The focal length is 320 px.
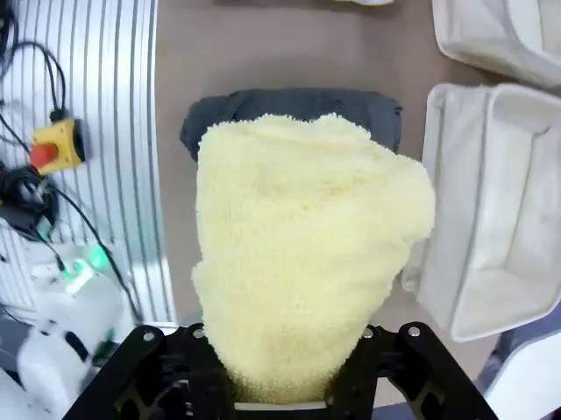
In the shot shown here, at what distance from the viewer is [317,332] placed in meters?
0.088

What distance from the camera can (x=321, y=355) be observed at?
0.093m

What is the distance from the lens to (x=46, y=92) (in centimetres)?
41.0

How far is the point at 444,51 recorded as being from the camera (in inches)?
12.29

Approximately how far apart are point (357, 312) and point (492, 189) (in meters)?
0.408

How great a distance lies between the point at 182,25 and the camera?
290 mm

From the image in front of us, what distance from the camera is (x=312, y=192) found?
81 millimetres

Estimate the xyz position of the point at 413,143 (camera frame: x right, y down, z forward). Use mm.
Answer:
(159, -88, 355)

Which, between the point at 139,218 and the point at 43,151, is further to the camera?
the point at 139,218

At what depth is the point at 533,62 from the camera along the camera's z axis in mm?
220

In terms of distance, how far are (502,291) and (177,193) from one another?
0.466 m

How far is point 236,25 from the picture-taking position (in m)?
0.296

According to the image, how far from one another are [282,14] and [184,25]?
107mm

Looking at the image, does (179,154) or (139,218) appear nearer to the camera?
(179,154)

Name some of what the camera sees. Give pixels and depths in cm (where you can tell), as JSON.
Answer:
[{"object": "dark grey towel", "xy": [289, 110]}, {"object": "emergency stop button", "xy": [53, 145], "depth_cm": 38.6}, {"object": "yellow towel", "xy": [308, 262], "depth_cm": 8.2}]

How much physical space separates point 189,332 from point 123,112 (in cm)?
44.2

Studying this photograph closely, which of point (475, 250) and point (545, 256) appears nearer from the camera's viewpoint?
point (475, 250)

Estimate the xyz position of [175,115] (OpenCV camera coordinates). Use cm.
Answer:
(-11.5, -11.0, 32.3)
